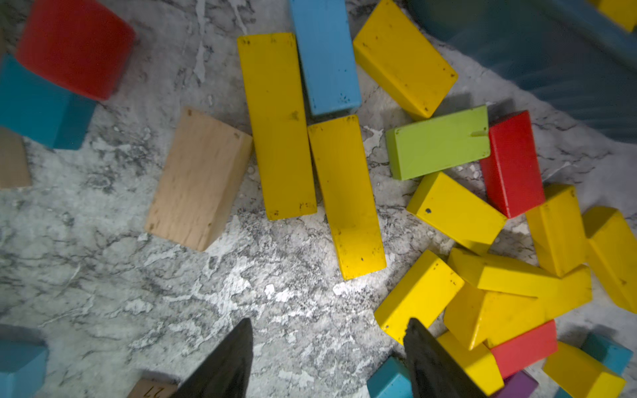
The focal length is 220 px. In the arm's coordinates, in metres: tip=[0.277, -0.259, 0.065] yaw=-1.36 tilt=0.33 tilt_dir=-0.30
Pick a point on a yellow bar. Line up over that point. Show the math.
Yellow bar: pixel (268, 55)
Going straight down, the gripper lands at: (312, 267)
Gap right in the picture ≈ -0.022 m
Gap up in the picture ≈ 0.114 m
Picture right, in the arm's axes = (cos(yaw), sin(yaw)) = (cos(-1.36), sin(-1.36)) = (0.209, -0.978)
Picture up, in the arm's axes = (-sin(yaw), cos(yaw)) = (0.978, 0.209)
Move = gap right × picture right + gap up × picture up = -0.022 × (0.209, -0.978) + 0.114 × (0.978, 0.209) = (0.107, 0.045) m
Target = tip + move = (0.277, -0.259) + (0.107, 0.045) = (0.384, -0.214) m
Length of the move = √(0.107² + 0.045²) = 0.116 m
Lined up before the move (within 0.02 m)? 0.116 ≥ 0.02, so no
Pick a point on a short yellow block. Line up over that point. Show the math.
Short yellow block: pixel (443, 203)
Going straight down, the gripper lands at: (312, 267)
Gap right in the picture ≈ 0.080 m
Gap up in the picture ≈ 0.041 m
Picture right, in the arm's axes = (cos(yaw), sin(yaw)) = (cos(-1.36), sin(-1.36)) = (0.209, -0.978)
Picture up, in the arm's axes = (-sin(yaw), cos(yaw)) = (0.978, 0.209)
Move = gap right × picture right + gap up × picture up = 0.080 × (0.209, -0.978) + 0.041 × (0.978, 0.209) = (0.057, -0.070) m
Target = tip + move = (0.277, -0.259) + (0.057, -0.070) = (0.334, -0.329) m
Length of the move = √(0.057² + (-0.070)²) = 0.090 m
Lined up before the move (within 0.02 m)? 0.090 ≥ 0.02, so no
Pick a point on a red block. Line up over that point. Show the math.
Red block: pixel (512, 167)
Going straight down, the gripper lands at: (312, 267)
Gap right in the picture ≈ 0.125 m
Gap up in the picture ≈ 0.061 m
Picture right, in the arm's axes = (cos(yaw), sin(yaw)) = (cos(-1.36), sin(-1.36)) = (0.209, -0.978)
Picture up, in the arm's axes = (-sin(yaw), cos(yaw)) = (0.978, 0.209)
Move = gap right × picture right + gap up × picture up = 0.125 × (0.209, -0.978) + 0.061 × (0.978, 0.209) = (0.086, -0.110) m
Target = tip + move = (0.277, -0.259) + (0.086, -0.110) = (0.363, -0.369) m
Length of the move = √(0.086² + (-0.110)²) = 0.140 m
Lined up before the move (within 0.02 m)? 0.140 ≥ 0.02, so no
